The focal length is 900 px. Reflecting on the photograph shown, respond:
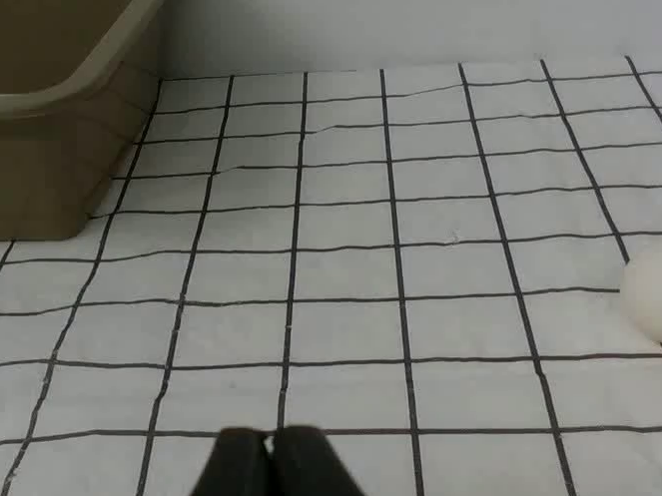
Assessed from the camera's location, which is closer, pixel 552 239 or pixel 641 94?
pixel 552 239

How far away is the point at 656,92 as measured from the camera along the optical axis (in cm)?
54.0

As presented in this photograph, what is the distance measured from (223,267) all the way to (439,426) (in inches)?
5.46

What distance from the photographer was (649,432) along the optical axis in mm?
325

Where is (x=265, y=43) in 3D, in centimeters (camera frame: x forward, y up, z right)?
(59.4, 13.4, -4.3)

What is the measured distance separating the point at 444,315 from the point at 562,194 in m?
0.112

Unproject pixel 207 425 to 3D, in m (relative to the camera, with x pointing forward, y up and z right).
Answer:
(0.336, -0.067, -0.046)

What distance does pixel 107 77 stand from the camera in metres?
0.403

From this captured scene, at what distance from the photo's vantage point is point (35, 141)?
0.395 m

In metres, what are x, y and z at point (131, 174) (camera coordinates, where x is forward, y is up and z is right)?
(0.504, 0.042, -0.113)

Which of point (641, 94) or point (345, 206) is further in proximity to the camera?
point (641, 94)

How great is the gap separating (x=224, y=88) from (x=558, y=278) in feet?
0.917

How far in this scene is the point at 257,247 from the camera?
43.5 centimetres

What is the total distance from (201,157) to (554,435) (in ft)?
0.885

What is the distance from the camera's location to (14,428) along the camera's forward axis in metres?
0.339

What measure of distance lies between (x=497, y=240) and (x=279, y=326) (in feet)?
0.374

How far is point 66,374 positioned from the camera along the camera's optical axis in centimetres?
36.3

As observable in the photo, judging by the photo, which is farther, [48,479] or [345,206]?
[345,206]

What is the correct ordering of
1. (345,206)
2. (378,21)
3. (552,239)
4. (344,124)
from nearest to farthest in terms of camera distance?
1. (552,239)
2. (345,206)
3. (344,124)
4. (378,21)

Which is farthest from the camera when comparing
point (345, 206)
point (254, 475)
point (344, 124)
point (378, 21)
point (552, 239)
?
point (378, 21)

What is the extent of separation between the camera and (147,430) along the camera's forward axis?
335 mm

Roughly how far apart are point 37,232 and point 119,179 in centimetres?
7.1

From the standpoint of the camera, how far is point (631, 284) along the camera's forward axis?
36.3 centimetres
